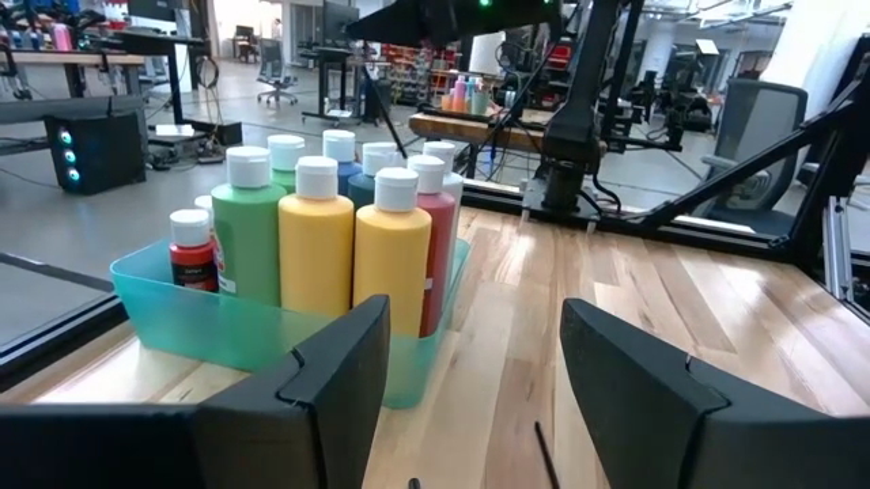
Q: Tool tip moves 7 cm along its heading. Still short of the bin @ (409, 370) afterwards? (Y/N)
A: Y
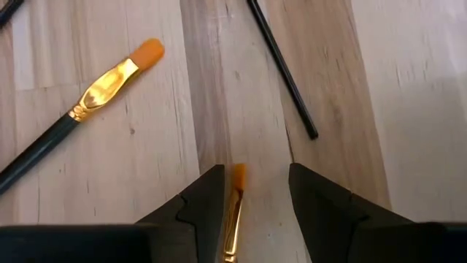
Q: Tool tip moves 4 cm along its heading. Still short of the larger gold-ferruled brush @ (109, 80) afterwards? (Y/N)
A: N
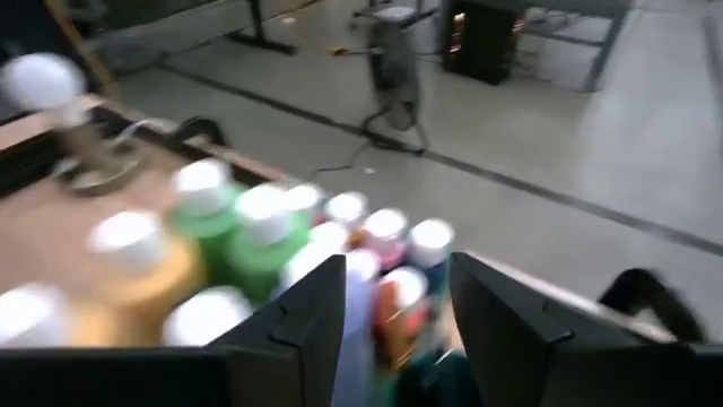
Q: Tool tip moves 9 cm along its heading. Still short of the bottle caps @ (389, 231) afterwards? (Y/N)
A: Y
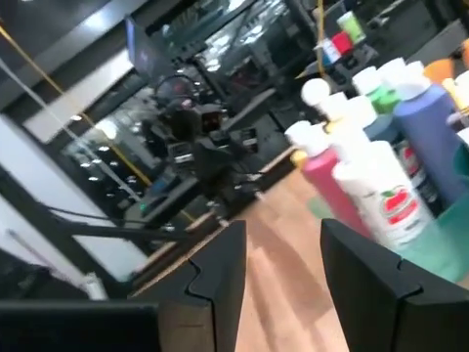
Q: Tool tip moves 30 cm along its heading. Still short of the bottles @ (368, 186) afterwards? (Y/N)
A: N
